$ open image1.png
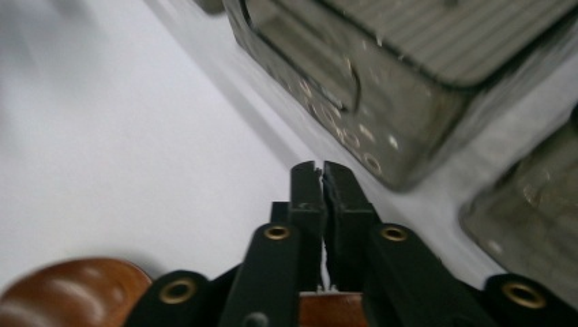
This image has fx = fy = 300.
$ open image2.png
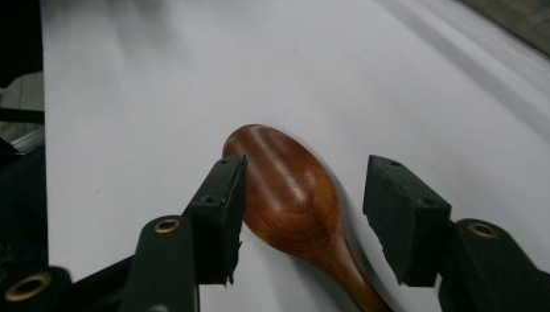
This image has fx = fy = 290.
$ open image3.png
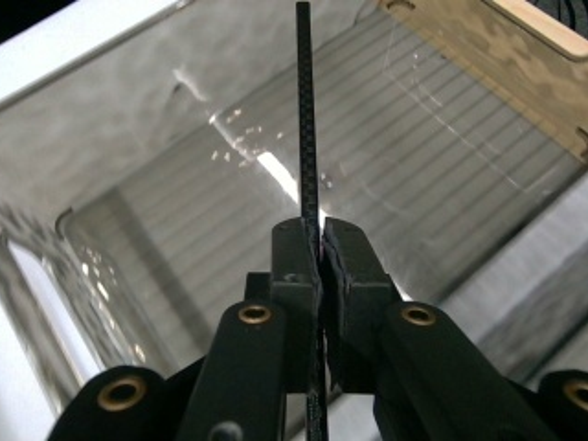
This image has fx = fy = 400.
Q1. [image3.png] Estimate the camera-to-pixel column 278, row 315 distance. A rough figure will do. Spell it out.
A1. Seven centimetres.

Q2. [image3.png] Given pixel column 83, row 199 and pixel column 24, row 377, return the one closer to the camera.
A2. Pixel column 24, row 377.

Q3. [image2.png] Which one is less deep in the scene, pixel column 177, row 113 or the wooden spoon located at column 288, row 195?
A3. The wooden spoon located at column 288, row 195.

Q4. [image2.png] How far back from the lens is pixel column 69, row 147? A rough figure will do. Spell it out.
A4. Nineteen centimetres.

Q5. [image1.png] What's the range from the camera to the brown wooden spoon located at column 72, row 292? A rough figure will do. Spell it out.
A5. Twelve centimetres.

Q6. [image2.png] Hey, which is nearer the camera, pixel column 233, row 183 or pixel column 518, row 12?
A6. Pixel column 233, row 183.

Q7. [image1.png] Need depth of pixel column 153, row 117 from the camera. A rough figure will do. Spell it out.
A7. Eighteen centimetres.

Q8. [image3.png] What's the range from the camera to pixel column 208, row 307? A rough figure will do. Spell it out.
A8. Nineteen centimetres.

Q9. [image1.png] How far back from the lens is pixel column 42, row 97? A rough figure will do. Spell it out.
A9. Twenty centimetres.

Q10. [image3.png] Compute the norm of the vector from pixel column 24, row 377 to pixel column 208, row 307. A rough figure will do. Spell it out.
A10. Nine centimetres.

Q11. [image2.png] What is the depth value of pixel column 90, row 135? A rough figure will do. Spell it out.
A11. Nineteen centimetres.

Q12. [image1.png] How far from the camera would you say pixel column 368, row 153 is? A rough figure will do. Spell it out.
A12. Fourteen centimetres.

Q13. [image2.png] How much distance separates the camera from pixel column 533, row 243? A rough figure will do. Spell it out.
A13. Ten centimetres.

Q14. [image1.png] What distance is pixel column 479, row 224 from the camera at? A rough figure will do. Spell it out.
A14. Twelve centimetres.

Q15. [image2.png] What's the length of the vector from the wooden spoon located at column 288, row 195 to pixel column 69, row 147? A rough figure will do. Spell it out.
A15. Sixteen centimetres.

